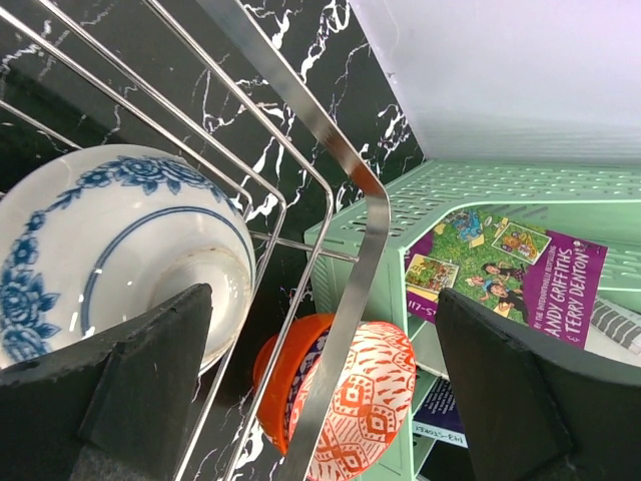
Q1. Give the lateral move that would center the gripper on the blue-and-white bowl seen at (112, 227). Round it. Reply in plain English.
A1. Best guess: 3 inches to the left.

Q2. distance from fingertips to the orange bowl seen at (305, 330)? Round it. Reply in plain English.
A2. Looks like 5 inches.

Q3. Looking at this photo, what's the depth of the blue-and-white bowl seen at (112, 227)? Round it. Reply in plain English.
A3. Estimated at 5 inches.

